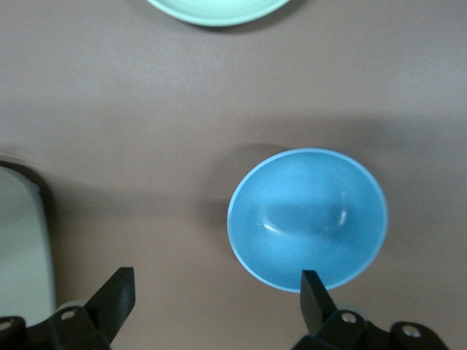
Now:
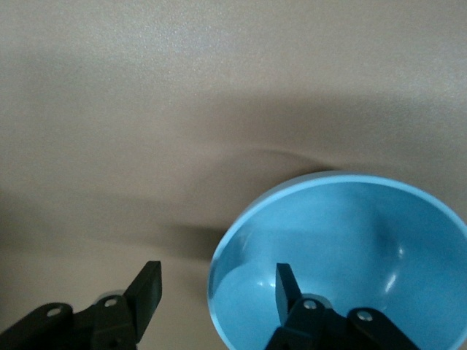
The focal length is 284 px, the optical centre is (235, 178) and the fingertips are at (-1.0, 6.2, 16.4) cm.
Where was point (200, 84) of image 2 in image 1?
[212, 106]
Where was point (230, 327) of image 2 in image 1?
[246, 256]
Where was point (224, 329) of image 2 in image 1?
[242, 258]
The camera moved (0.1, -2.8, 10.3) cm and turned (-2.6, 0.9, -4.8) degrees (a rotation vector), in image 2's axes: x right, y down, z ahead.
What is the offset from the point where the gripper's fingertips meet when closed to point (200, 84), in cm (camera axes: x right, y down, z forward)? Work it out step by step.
Match in image 1: (212, 106)
Lens distortion: small
With the camera's turn undone = (212, 106) rotated by (2.6, -0.9, 4.8) degrees = (214, 90)
Disparity in x = 214 - 200 = 14 px
Pixels from centre = 214 - 235 = -21 px
Depth = (focal length × move right - pixels from centre × move ahead) / disparity = (284 × 0.1 - (-21) × 10.3) / 14 = (28.4 - (-216.3)) / 14 = 244.7 / 14 = 17.5 cm
Right of the camera = (x - centre x) × depth / focal length = (200 - 235) × 17.5 / 284 = -2.2 cm
Down from the camera = (y - centre y) × depth / focal length = (84 - 178) × 17.5 / 284 = -5.8 cm
Offset = (right, down, depth) - fingertips = (-2.2, -5.8, 17.5) - (-1.0, 6.2, 16.4) = (-1.2, -12.0, 1.1) cm
If I closed now, would that point be between the fingertips? no
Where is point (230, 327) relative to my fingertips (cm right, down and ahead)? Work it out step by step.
Match in image 1: (246, 256)
Lens distortion: small
With the camera's turn undone = (246, 256) rotated by (2.6, -0.9, 4.8) degrees = (235, 243)
Disparity in y = 243 - 327 = -84 px
Pixels from centre = 243 - 178 = 65 px
Depth = (focal length × move down - pixels from centre × move ahead) / disparity = (284 × (-2.8) - 65 × 10.3) / (-84) = (-795.2 - 669.5) / (-84) = -1464.7 / (-84) = 17.4 cm
Right of the camera = (x - centre x) × depth / focal length = (230 - 235) × 17.4 / 284 = -0.3 cm
Down from the camera = (y - centre y) × depth / focal length = (327 - 178) × 17.4 / 284 = 9.1 cm
Offset = (right, down, depth) - fingertips = (-0.3, 9.1, 17.4) - (-1.0, 6.2, 16.4) = (0.7, 2.9, 1.0) cm
If I closed now, would that point be between the fingertips? no
